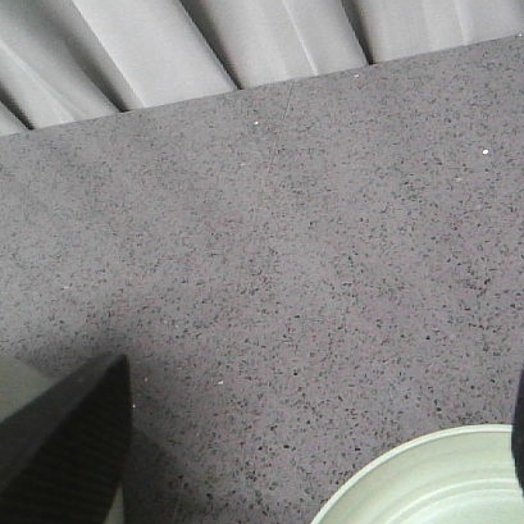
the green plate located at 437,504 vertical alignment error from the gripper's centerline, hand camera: 14.6 centimetres down
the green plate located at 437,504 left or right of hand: right
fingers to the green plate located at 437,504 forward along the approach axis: 13.0 centimetres
